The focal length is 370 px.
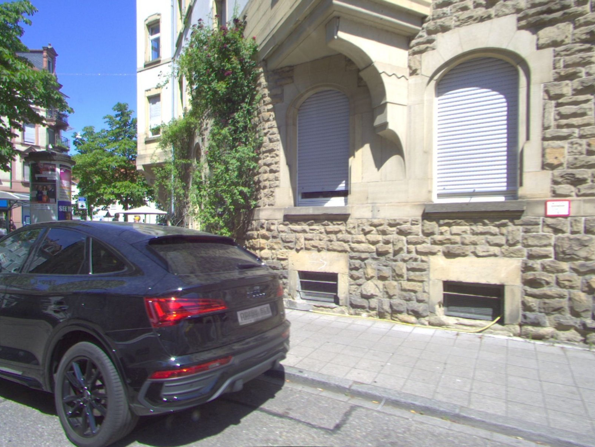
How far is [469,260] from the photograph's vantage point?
524 cm

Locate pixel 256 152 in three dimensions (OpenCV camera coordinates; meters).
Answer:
(-0.82, -1.34, 7.27)

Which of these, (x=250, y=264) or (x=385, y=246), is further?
(x=385, y=246)

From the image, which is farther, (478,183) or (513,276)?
(478,183)

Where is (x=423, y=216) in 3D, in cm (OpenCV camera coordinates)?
(189, -10, 555)

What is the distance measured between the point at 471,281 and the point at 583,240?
137 centimetres

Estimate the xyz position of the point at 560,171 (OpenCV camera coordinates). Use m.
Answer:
(3.39, -0.65, 4.78)

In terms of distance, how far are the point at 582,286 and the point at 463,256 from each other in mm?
1386

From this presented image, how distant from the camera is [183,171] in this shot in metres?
14.0

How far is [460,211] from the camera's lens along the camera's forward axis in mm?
5224

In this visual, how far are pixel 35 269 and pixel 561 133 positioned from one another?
6013mm

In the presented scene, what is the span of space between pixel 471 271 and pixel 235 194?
14.2ft

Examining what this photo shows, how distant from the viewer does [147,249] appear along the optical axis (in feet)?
9.25

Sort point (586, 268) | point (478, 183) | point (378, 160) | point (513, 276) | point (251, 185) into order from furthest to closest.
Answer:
point (251, 185), point (378, 160), point (478, 183), point (513, 276), point (586, 268)

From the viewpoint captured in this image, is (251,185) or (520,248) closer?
(520,248)

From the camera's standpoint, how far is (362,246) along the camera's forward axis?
599cm

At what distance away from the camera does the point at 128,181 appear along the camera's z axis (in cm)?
2390

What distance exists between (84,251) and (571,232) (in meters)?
5.46

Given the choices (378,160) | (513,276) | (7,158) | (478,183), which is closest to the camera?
(513,276)

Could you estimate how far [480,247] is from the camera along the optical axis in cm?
516

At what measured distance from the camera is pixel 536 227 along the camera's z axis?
483 centimetres

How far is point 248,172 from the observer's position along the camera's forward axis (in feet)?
23.7

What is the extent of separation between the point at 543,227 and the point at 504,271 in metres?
0.72
